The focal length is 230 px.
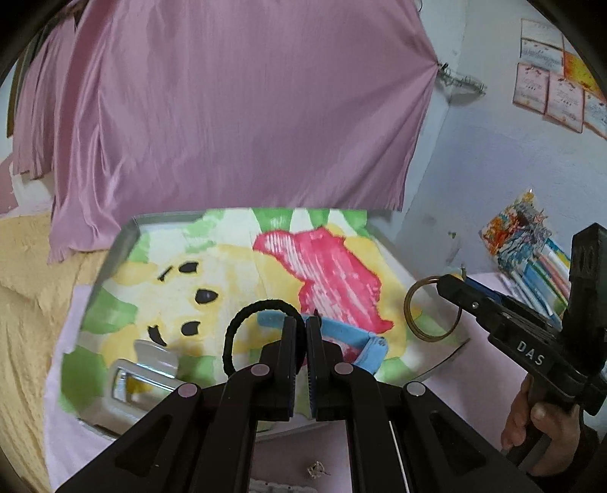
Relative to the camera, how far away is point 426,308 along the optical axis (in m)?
0.255

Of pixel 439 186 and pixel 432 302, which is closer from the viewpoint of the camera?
pixel 432 302

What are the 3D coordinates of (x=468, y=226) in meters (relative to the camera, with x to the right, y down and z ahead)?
(0.859, -0.190, 0.954)

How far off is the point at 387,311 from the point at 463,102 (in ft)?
4.520

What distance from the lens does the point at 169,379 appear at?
11.4cm

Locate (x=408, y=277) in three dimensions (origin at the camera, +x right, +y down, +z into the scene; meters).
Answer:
(0.144, 0.018, 0.286)

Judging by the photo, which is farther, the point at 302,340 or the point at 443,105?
the point at 443,105

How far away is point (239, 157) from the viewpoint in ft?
2.535

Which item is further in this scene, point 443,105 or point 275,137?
point 443,105

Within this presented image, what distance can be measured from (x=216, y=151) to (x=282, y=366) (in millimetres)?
831

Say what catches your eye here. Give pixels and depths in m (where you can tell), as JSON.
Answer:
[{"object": "black hair tie", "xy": [231, 333]}, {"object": "yellow blanket", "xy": [22, 303]}, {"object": "blue watch", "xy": [353, 338], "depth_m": 0.189}, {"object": "grey tray", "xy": [125, 242], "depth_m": 0.212}, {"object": "silver clip", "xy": [139, 367], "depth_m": 0.110}]

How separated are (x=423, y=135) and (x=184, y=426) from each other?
142.6 centimetres

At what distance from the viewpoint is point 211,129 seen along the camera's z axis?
2.207ft

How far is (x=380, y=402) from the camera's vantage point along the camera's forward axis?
0.060 meters

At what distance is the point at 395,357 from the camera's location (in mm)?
199

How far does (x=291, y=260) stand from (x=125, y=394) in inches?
8.94

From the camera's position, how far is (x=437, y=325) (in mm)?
235

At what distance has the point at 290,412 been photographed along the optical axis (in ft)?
0.218
